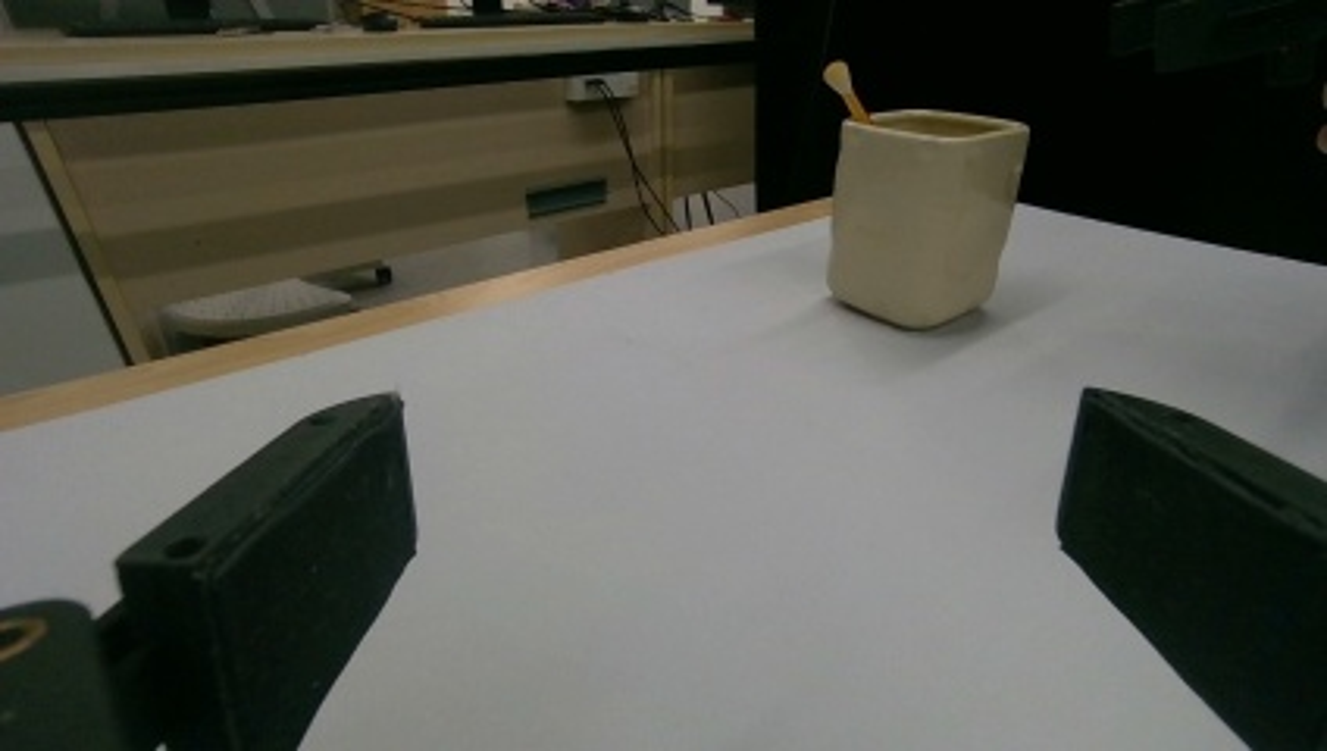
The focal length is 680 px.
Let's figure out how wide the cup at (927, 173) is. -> 9.7 cm
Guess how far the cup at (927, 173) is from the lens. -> 34.2 cm
